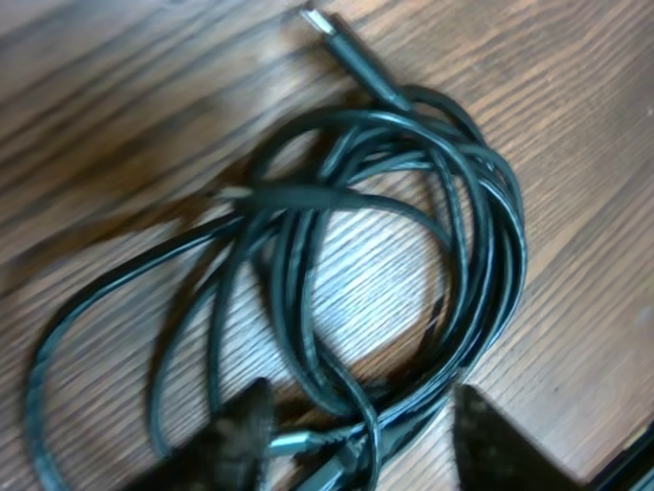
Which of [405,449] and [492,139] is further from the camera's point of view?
[405,449]

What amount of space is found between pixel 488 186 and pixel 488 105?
2.9cm

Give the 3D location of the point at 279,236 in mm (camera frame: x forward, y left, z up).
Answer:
(134, 14, 3)

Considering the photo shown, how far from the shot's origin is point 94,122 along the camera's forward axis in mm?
115

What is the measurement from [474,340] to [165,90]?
143 millimetres

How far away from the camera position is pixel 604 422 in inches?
10.28

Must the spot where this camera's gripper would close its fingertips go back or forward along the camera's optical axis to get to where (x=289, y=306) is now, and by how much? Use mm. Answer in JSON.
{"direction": "forward", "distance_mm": 46}

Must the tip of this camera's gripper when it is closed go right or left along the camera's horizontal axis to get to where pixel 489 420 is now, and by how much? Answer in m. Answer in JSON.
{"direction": "right", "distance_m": 0.019}

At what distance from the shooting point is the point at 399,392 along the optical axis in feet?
0.579

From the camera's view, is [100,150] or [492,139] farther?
[492,139]

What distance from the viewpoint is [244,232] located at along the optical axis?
0.431 feet

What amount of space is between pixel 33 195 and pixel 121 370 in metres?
0.057

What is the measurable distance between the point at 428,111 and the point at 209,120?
6.8 centimetres

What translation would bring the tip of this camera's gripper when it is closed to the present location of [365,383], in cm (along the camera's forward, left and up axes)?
(8.3, -0.8, -2.2)

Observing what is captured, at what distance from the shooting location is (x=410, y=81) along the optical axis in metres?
0.138

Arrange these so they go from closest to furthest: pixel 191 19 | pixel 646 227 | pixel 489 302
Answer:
pixel 191 19
pixel 489 302
pixel 646 227

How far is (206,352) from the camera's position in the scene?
0.148 metres

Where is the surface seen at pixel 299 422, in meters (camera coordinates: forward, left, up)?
(0.173, 0.010, -0.068)

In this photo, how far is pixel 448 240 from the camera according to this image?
0.162 meters

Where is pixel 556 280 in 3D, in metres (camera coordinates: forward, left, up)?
(0.196, -0.107, -0.016)

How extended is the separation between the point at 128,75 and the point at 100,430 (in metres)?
0.108

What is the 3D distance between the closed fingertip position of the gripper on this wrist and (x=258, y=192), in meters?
0.065

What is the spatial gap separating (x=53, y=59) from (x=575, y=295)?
21.9cm

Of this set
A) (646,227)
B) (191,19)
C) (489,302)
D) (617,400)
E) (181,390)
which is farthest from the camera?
(617,400)

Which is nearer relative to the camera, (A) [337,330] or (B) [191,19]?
(B) [191,19]

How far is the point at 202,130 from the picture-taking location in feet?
0.406

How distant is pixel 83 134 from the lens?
115mm
